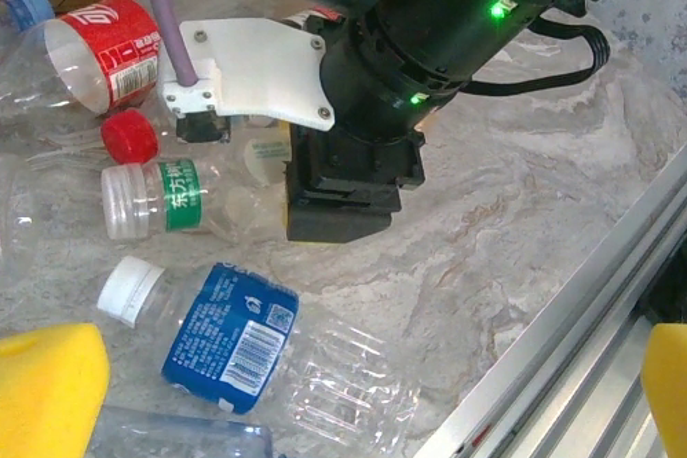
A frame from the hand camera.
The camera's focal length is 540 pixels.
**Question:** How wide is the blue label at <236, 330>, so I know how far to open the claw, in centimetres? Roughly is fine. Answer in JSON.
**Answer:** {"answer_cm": 5}

